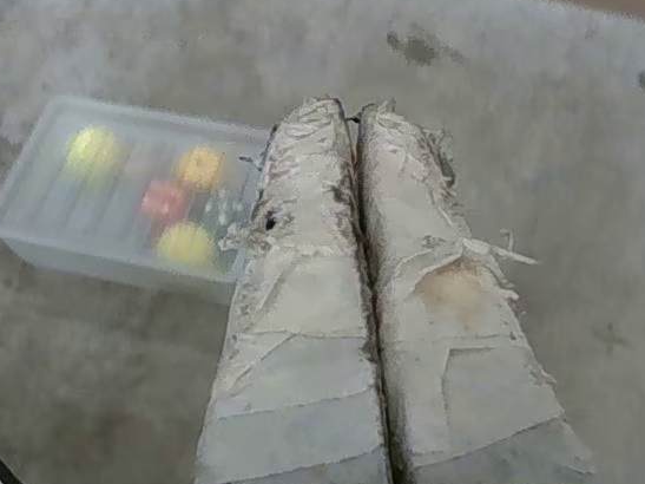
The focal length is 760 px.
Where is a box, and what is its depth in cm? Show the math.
Location: (127, 193)
Edges: (107, 279), (140, 108)
Size in pixels = sqrt((140 - 107)^2 + (279 - 108)^2) = 174 px
Actual size: about 19.3 cm
Depth = focal length * actual size / size in pixels = 760 * 19.3 / 174 = 84.3 cm
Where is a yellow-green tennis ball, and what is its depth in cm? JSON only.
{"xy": [185, 246], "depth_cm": 76.2}
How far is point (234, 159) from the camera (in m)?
0.816
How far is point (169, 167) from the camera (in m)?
0.813
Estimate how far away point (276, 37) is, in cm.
99.2
